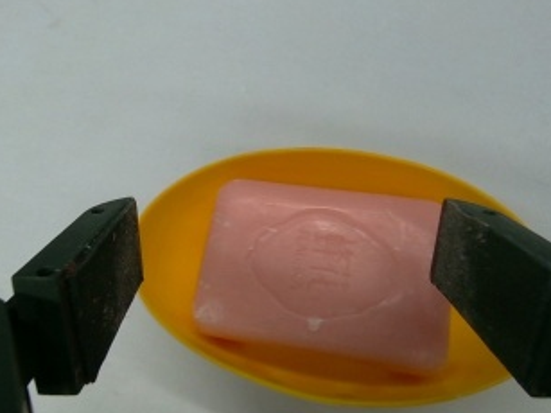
what is distance of the oval orange-yellow dish located at (180, 225) to the camera
Measure in meters.
About 0.139 m.

I want to know how far pixel (255, 13) is from the camera. Measure in meters.
About 0.228 m.

camera to pixel (354, 65) distance pls
Measure in meters.
About 0.207 m.

I need to know which of pixel (219, 257) and pixel (207, 403) is farther from the camera.
Pixel (207, 403).

What's the distance to pixel (354, 121) from the camera position? Measure in meters.
About 0.196 m.

What distance is pixel (485, 173) from the camera at? Measure in meters.
About 0.180 m.

What is the Euclidean distance between the oval orange-yellow dish located at (180, 225) and pixel (255, 13)? Measure in meters.
About 0.151 m.

